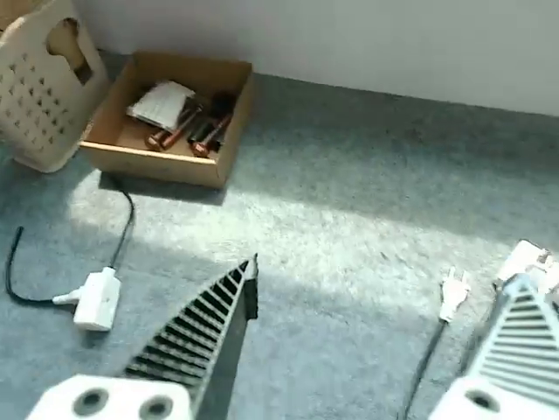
depth check: the white paper sheet at (162,102) vs pixel (454,269), which is farther
Answer in a sentence.
Answer: Looking at the white paper sheet at (162,102) and pixel (454,269), the one further back is the white paper sheet at (162,102).
Is pixel (523,184) less than 20 cm from the camera?
Answer: no
I want to know how far pixel (100,29) is from the camera. Answer in a sentence.
Answer: The camera sees pixel (100,29) at a depth of 51.9 cm.
The brown cardboard box at (157,162) vs pixel (113,48), which is nearer the lens? Answer in a sentence.
Answer: When the brown cardboard box at (157,162) and pixel (113,48) are compared by distance to the camera, the closer is the brown cardboard box at (157,162).
Tell me the distance from the viewpoint to pixel (317,375). Answer in a sentence.
Answer: The estimated depth of pixel (317,375) from the camera is 33.9 cm.
